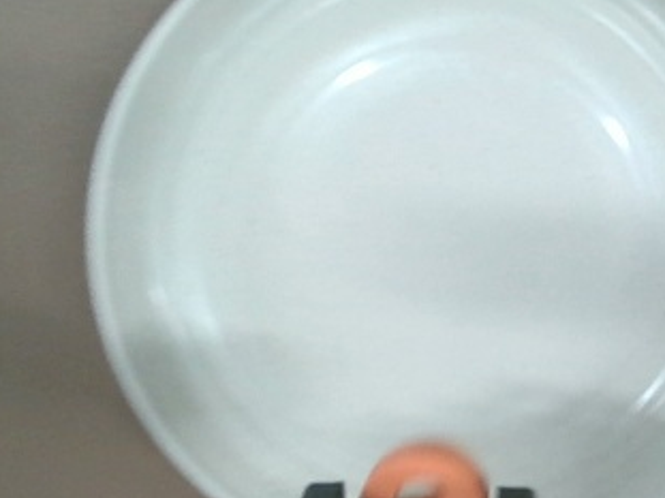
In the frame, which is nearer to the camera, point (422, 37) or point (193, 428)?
point (422, 37)

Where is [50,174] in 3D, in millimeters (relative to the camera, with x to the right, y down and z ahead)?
(-82, -22, 261)

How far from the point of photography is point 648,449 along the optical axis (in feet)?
0.789

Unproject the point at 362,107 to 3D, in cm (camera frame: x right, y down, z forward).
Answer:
(0.9, -4.1, 23.9)

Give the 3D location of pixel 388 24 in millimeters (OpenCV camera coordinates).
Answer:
(16, -63, 232)

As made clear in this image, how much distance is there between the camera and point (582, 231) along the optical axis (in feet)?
0.783

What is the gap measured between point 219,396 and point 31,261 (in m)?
0.070

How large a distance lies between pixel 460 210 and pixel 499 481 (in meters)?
0.088

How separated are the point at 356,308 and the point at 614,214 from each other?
0.271 feet

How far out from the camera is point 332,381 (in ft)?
0.847

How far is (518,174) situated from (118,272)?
0.379 ft

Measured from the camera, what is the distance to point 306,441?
0.854 ft

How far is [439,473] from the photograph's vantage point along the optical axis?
0.150 m

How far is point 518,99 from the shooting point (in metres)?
0.233

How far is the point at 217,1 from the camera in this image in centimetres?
22.1

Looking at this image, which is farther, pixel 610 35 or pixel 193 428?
pixel 193 428

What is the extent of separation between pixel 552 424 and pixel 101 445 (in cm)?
14.2

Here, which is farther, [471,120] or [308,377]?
[308,377]

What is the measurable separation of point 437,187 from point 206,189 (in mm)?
66

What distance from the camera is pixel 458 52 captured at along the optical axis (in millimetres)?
232

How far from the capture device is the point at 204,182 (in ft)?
0.808
